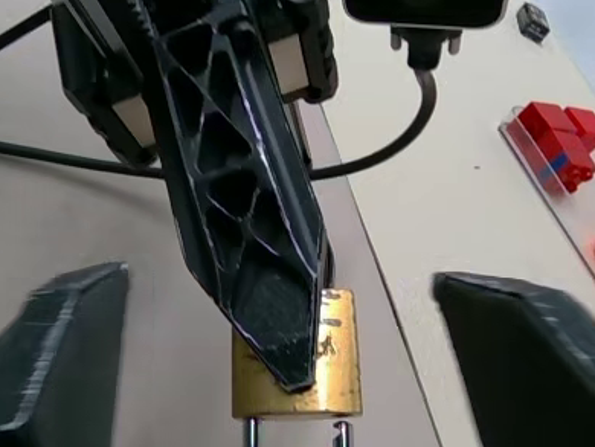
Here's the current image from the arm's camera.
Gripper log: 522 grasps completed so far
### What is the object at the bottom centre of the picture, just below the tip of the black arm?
It looks like a brass padlock, turned so its metal shackle points down.

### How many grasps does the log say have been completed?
The log says 522 grasps have been completed.

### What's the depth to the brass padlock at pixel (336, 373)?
About 4.5 inches

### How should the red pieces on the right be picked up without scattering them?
Lift the clear tray they sit on slowly and keep it level so the pieces don't slide off.

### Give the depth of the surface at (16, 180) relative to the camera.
About 10.1 inches

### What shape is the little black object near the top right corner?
It is roughly a cube.

